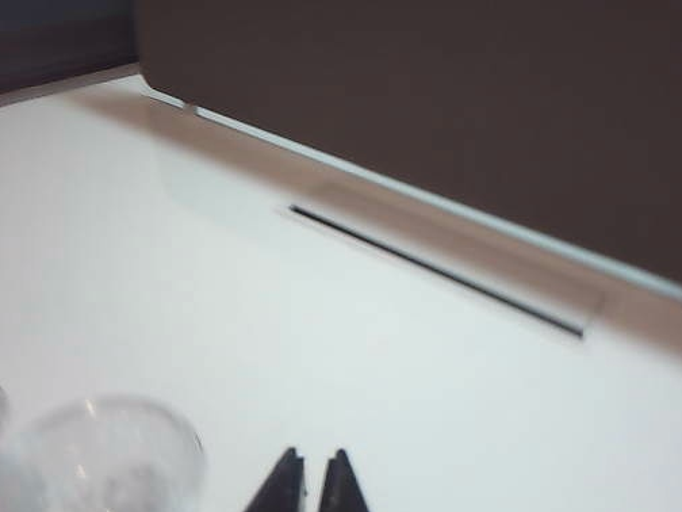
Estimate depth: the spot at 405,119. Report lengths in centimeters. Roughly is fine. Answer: 76cm.
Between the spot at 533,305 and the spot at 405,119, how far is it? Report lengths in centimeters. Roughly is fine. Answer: 28cm.
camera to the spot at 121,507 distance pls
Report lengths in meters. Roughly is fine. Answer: 0.28m.
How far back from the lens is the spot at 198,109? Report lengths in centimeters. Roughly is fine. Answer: 103cm.
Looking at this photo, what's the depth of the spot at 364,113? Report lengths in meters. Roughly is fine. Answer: 0.79m.
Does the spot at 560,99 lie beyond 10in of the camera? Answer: Yes.
